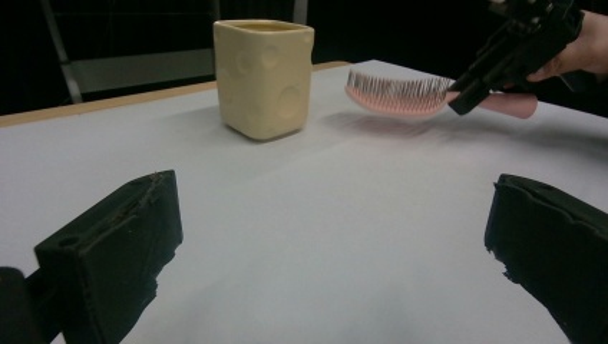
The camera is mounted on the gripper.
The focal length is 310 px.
Suppose the pink plastic paddle hairbrush leans over sideways onto the cream square cup. Which side of the pink plastic paddle hairbrush should be propped, left or right, camera's view? Format: JSON
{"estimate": "left"}
If the cream square cup and the pink plastic paddle hairbrush swapped places, on which side of the pink plastic paddle hairbrush would the cream square cup then be in the image, right or left? Format: JSON
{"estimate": "right"}
